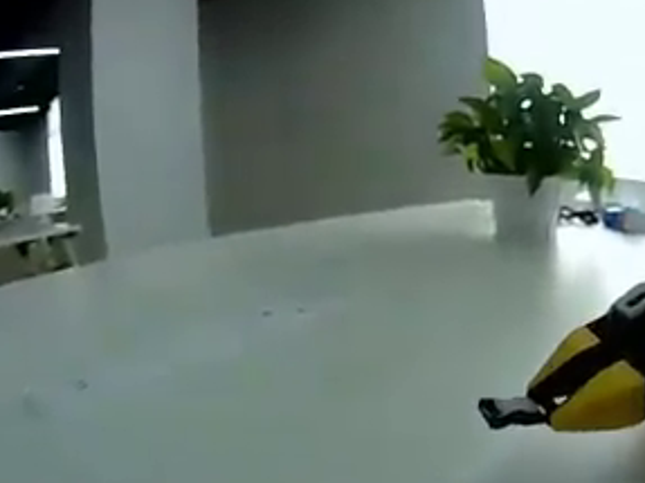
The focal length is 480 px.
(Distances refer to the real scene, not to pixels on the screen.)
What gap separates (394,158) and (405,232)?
6.005ft

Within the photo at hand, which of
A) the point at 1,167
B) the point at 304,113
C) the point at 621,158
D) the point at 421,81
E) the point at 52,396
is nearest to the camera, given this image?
the point at 52,396

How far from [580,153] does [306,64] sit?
252.5 centimetres

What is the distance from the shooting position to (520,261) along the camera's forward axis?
2.261 feet

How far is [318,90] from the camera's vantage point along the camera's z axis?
3.026 meters

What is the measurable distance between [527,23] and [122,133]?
7.357 ft

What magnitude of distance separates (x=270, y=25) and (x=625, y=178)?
249.7 centimetres

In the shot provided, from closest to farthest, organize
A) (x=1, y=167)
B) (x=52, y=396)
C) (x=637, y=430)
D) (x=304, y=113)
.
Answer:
(x=637, y=430) → (x=52, y=396) → (x=304, y=113) → (x=1, y=167)

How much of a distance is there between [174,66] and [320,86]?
3.086 ft

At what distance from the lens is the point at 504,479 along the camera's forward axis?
20.0 centimetres

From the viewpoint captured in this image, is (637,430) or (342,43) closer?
(637,430)

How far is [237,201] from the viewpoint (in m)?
3.702

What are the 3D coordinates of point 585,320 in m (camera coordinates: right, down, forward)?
(0.260, 0.068, 0.415)

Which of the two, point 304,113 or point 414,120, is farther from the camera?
point 304,113

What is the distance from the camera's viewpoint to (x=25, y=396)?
0.301 metres

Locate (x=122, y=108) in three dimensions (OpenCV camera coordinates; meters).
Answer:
(-1.082, -0.764, 2.409)

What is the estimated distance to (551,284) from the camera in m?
0.552

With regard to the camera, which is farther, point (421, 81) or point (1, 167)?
point (1, 167)

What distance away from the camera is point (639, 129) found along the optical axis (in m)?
1.868

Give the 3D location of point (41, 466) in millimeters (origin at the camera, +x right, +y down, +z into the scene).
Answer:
(-161, 123, 215)

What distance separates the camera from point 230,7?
3407 mm

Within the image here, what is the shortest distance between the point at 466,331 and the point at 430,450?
19.1 centimetres

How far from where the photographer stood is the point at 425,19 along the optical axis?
8.071ft
